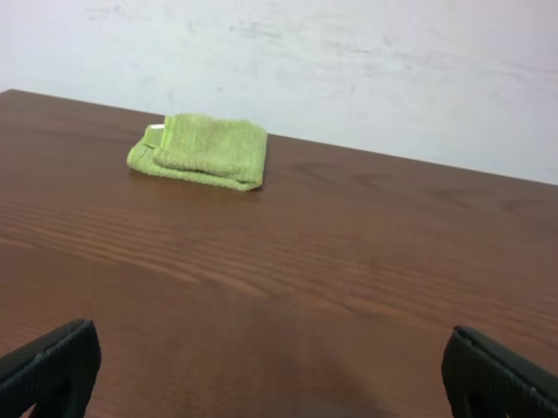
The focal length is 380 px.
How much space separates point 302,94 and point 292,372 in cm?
47.3

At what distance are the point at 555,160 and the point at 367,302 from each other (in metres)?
0.492

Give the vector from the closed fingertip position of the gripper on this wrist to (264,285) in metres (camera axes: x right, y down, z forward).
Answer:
(-0.010, 0.035, 0.244)

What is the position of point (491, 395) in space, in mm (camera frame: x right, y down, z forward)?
(43, 38, 78)

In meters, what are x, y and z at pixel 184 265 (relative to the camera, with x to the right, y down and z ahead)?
(-0.088, 0.052, 0.347)

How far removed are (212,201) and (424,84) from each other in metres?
0.390

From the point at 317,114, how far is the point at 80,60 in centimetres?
43.0

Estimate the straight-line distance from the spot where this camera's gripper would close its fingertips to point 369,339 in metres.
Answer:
0.235

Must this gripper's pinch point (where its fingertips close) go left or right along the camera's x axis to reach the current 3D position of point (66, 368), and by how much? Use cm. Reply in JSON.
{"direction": "left", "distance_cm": 4.3}

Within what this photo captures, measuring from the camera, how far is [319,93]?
624 mm

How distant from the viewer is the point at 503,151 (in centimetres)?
62.5

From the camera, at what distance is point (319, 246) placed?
0.396 meters

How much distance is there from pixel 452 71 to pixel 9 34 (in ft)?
2.474

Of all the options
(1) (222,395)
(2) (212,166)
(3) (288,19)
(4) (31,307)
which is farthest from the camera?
(3) (288,19)

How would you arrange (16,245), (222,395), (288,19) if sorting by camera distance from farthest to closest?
(288,19) → (16,245) → (222,395)

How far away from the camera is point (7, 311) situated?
28.1cm

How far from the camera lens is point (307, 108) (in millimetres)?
640

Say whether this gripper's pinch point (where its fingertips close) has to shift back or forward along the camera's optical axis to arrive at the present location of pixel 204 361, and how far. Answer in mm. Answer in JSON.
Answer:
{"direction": "forward", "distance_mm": 174}

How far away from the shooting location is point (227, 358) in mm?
275

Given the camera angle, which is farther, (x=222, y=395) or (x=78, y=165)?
(x=78, y=165)

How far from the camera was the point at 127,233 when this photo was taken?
0.373m

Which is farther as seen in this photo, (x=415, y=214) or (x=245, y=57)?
(x=245, y=57)

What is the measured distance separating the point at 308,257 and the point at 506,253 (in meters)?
0.231

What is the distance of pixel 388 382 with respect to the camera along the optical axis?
0.903 feet

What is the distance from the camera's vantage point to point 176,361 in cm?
26.7

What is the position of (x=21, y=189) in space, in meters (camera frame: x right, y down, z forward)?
(-0.288, -0.021, 0.412)

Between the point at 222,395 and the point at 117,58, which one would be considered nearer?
the point at 222,395
